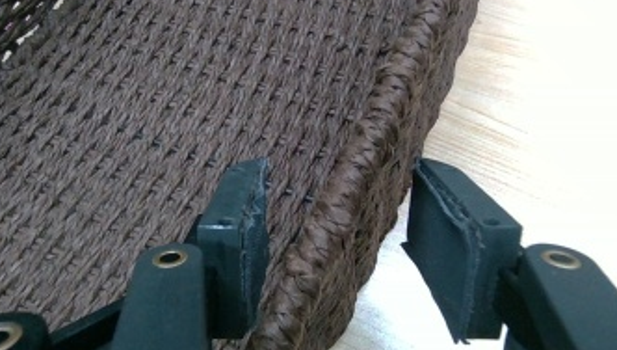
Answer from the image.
Prompt: What's the additional depth of pixel 616,272 compared with pixel 541,257? Use centimetres. Tell me briefly.
Response: About 11.4 centimetres.

Prompt: is pixel 101,116 behind pixel 471,319 depth-wise
True or false?
Response: true

Prompt: Please report the distance between the lens and pixel 290,107. Use centimetres. Tell me briefly.
Response: It's about 21.8 centimetres away.

Prompt: Could you estimate how far pixel 528,110 is from the camera? Use centimetres. Tell me briefly.
Response: Roughly 21.9 centimetres from the viewpoint.

Prompt: If you measured straight from pixel 541,257 to pixel 101,116 with a ruler, what would you get? Use centimetres. Tell me briefly.
Response: Best guess: 22.6 centimetres.

